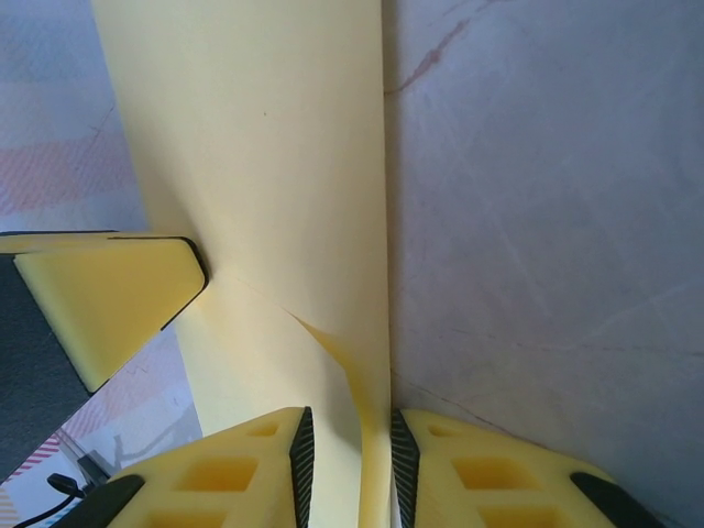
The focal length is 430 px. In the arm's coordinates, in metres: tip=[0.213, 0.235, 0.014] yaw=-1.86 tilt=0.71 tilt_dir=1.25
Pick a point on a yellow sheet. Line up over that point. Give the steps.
Yellow sheet: pixel (250, 101)
Where the gripper would land: (370, 413)
Offset right in the picture ≈ -0.030 m
Offset up in the picture ≈ 0.065 m
Picture right, in the arm's axes = (cos(yaw), sin(yaw)) = (cos(-1.86), sin(-1.86)) = (-0.285, -0.958)
Picture up, in the arm's axes = (-sin(yaw), cos(yaw)) = (0.958, -0.285)
Move = offset right × picture right + offset up × picture up = -0.030 × (-0.285, -0.958) + 0.065 × (0.958, -0.285) = (0.071, 0.010) m
Goal = tip + move = (0.213, 0.235) + (0.071, 0.010) = (0.284, 0.245) m
Distance to move = √(0.071² + 0.010²) = 0.072 m
Lined up already (within 0.02 m)? 0.072 ≥ 0.02, so no
